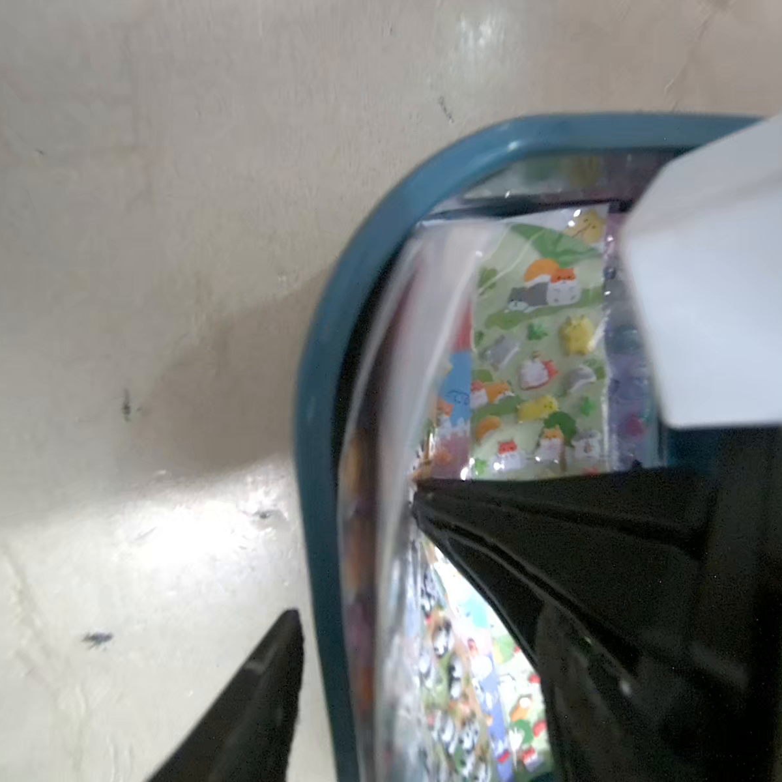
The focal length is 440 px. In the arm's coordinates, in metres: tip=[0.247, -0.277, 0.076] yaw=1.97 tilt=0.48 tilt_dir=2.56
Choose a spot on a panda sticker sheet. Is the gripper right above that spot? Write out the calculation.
Panda sticker sheet: at (537, 313)
Going straight down, the gripper lands at: (355, 504)
Error right in the image ≈ 0.063 m
Error up in the image ≈ 0.058 m
Image right, in the arm's axes = (cos(yaw), sin(yaw)) = (cos(1.97), sin(1.97)) = (-0.389, 0.921)
Image up, in the arm's axes = (-sin(yaw), cos(yaw)) = (-0.921, -0.389)
Move = error right × image right + error up × image up = 0.063 × (-0.389, 0.921) + 0.058 × (-0.921, -0.389) = (-0.078, 0.035) m
Goal = tip + move = (0.247, -0.277) + (-0.078, 0.035) = (0.169, -0.242) m
Length of the move = √((-0.078)² + 0.035²) = 0.085 m
Lined up (within 0.02 m)? 0.085 ≥ 0.02, so no
